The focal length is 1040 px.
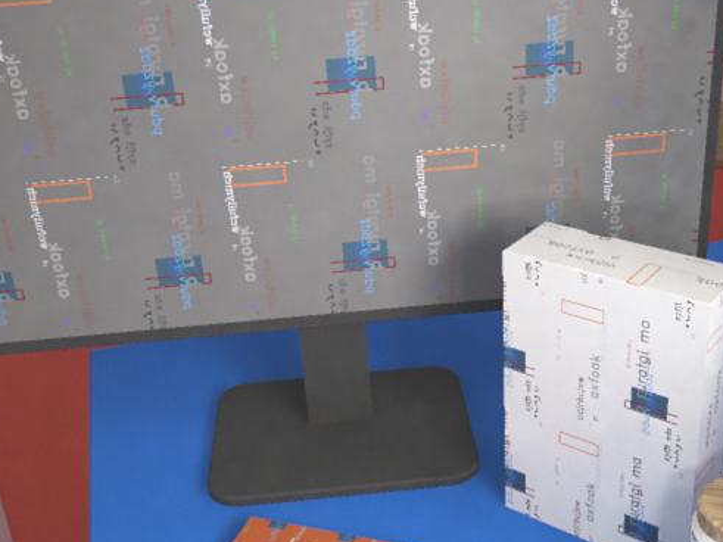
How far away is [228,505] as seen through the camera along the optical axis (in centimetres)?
82.1

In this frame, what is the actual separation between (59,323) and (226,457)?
17.3cm

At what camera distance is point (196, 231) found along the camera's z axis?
0.803m

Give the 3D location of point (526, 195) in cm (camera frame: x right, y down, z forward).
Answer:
(12.8, -5.9, 80.3)

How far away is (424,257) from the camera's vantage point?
82.2 centimetres

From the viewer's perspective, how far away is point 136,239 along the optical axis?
31.60 inches

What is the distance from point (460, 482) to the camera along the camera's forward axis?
2.700ft

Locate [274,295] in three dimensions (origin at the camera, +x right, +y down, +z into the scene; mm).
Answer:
(-69, 19, 830)

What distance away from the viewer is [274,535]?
2.526 ft

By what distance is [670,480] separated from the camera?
0.684 m

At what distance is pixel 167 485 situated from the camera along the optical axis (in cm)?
85.5

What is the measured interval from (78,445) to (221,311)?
5.200ft

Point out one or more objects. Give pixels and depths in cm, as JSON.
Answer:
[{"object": "monitor", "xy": [280, 137], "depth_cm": 77.3}, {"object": "box", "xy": [617, 388], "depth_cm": 68.2}]

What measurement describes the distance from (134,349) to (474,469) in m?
0.400

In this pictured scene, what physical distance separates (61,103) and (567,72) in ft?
1.202
